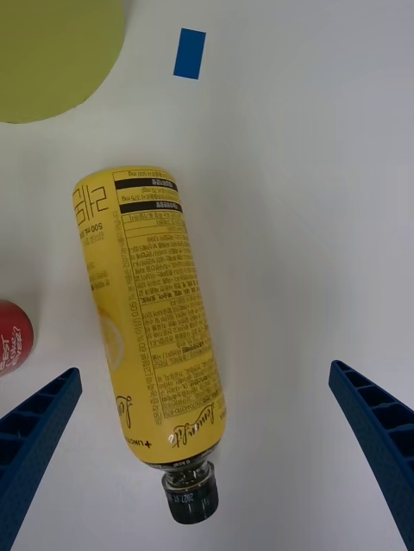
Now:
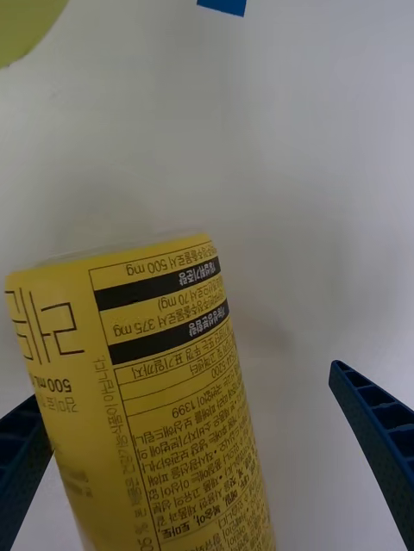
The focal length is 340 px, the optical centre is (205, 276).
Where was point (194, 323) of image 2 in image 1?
[159, 202]
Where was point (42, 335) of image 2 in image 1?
[91, 204]
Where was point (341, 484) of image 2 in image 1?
[272, 359]
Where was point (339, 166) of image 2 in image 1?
[257, 155]
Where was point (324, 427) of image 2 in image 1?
[257, 317]
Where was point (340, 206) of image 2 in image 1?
[258, 177]
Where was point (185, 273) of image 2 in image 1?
[155, 180]
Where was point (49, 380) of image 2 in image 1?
[92, 226]
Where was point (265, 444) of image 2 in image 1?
[218, 326]
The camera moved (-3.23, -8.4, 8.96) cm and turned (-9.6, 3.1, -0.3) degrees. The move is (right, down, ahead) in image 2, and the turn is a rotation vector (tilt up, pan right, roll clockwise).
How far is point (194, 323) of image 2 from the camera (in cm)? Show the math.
In image 1: (159, 202)
Lens distortion: small
Without the rotation = (159, 202) rotated by (9.6, -3.1, 0.3) degrees = (138, 138)
Parallax in y = 138 − 323 = -185 px
Pixels from centre = 138 − 276 = -138 px
Depth = (focal length × move down − pixels from centre × move ahead) / parallax = (340 × (-8.4) − (-138) × 8.96) / (-185) = (-2856 − (-1236.48)) / (-185) = -1619.52 / (-185) = 8.8 cm
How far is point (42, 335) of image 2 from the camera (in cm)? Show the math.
In image 1: (91, 204)
Lens distortion: small
Without the rotation = (91, 204) rotated by (9.6, -3.1, 0.3) degrees = (64, 139)
Parallax in y = 139 − 335 = -196 px
Pixels from centre = 139 − 276 = -137 px
Depth = (focal length × move down − pixels from centre × move ahead) / parallax = (340 × (-8.4) − (-137) × 8.96) / (-196) = (-2856 − (-1227.52)) / (-196) = -1628.48 / (-196) = 8.3 cm
